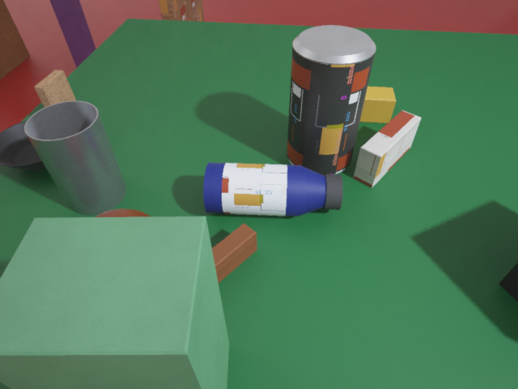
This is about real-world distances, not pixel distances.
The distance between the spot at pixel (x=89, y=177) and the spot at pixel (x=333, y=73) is 8.3 inches.
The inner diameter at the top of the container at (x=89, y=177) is 2.0 inches.
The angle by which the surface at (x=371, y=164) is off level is 90°.
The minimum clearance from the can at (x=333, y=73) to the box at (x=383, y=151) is 0.4 inches.
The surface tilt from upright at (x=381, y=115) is 0°.
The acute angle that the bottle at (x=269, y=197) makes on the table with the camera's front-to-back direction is 86°.
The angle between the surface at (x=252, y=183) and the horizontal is 33°.
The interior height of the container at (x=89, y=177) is 3.2 inches.
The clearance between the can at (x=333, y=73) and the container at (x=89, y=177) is 6.3 inches.
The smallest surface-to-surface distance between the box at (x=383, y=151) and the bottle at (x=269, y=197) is 1.3 inches.
